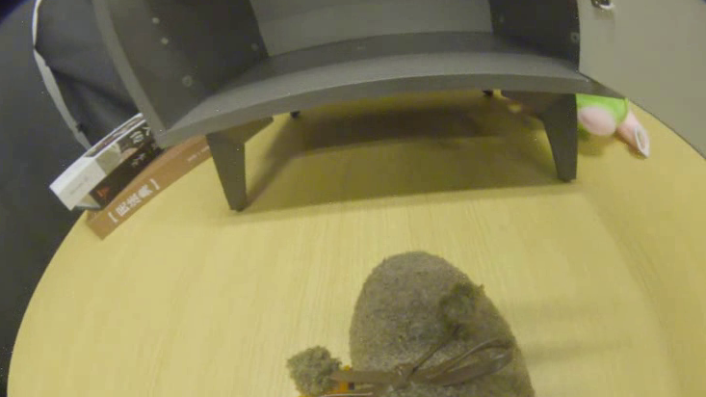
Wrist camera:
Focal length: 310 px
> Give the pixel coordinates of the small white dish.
Not visible
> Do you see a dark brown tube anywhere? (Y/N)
N
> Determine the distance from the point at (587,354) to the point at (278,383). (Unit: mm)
211 mm
